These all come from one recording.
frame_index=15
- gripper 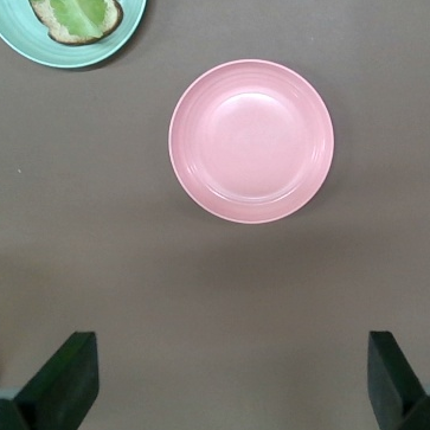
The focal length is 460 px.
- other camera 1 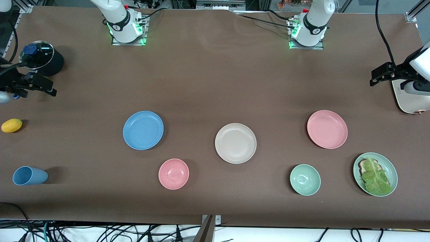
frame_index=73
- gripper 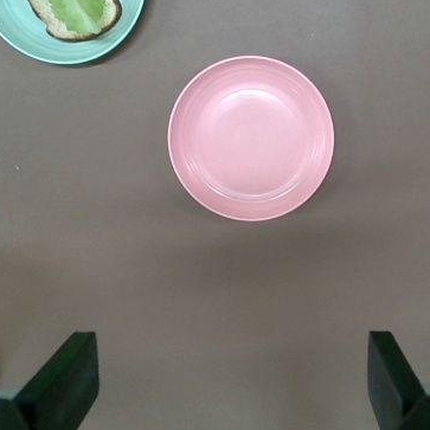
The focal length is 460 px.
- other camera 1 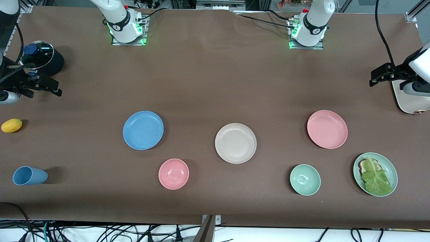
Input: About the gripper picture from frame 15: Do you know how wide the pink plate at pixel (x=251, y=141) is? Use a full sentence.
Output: For the pink plate at pixel (x=251, y=141), the width is 7.9in.
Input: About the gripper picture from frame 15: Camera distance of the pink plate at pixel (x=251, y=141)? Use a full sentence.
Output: From where the picture was taken, the pink plate at pixel (x=251, y=141) is about 22.4in away.
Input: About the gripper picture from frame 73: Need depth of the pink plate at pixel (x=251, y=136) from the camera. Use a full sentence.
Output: The photo places the pink plate at pixel (x=251, y=136) at a depth of 22.3in.
